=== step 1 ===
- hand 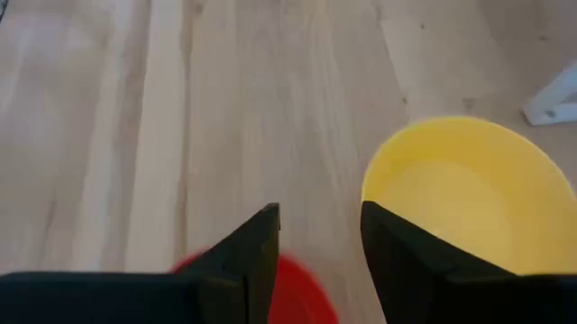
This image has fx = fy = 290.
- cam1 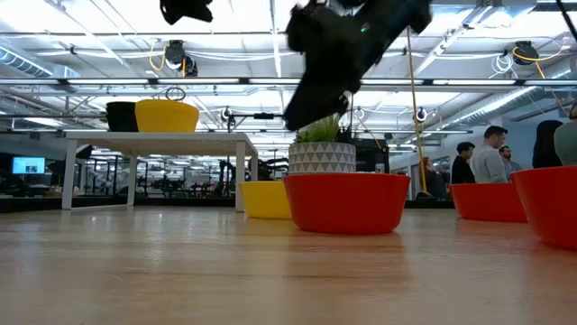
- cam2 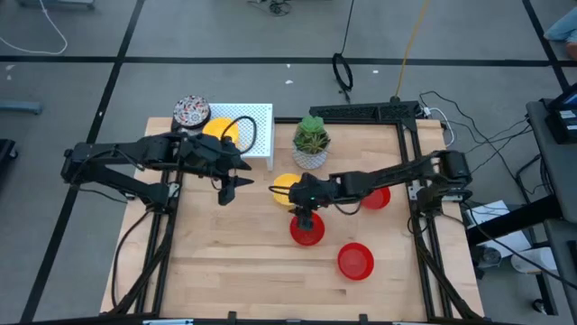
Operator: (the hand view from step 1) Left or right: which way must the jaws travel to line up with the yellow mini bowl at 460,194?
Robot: From what I can see, right.
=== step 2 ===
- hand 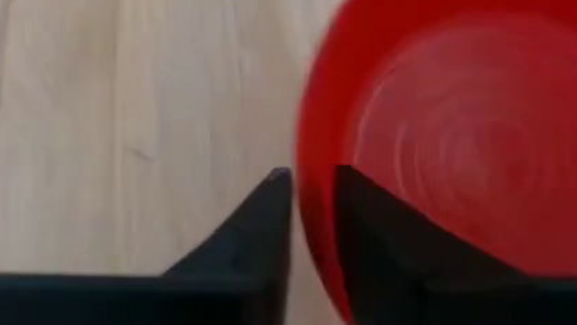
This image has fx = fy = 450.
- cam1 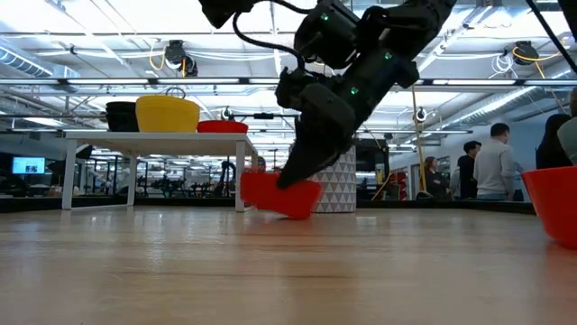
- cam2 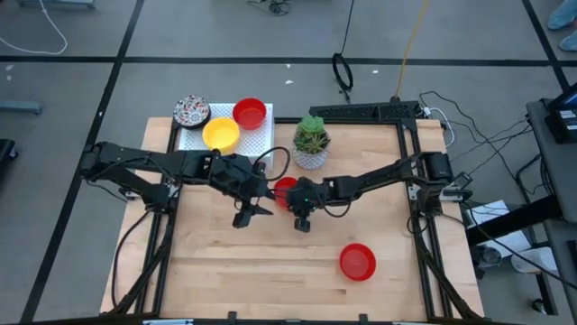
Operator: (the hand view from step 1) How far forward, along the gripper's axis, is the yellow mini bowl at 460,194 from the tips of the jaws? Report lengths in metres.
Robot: 0.082 m.
